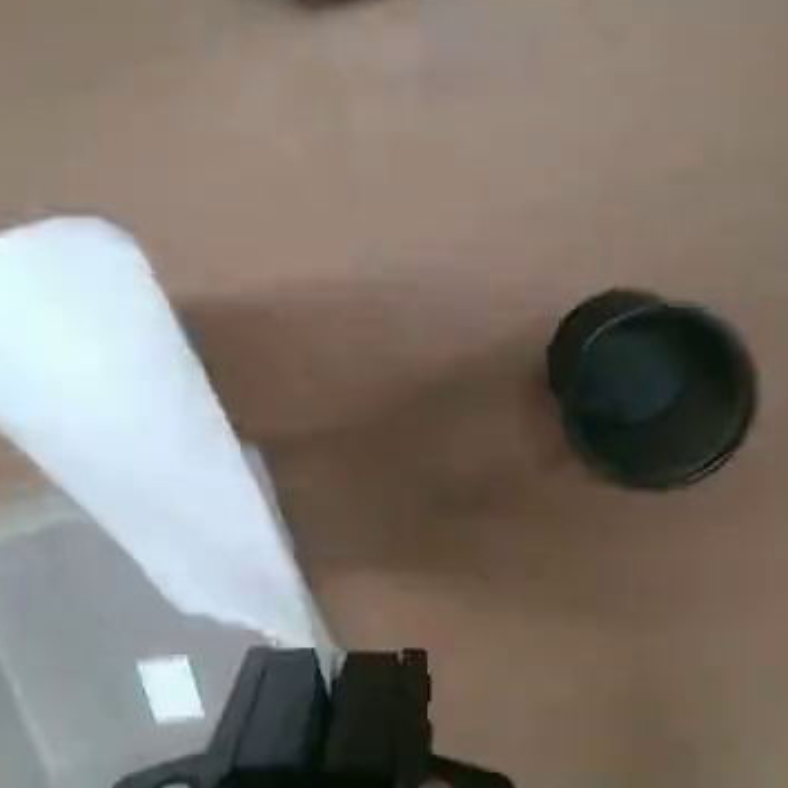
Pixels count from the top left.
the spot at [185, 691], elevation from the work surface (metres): 0.000
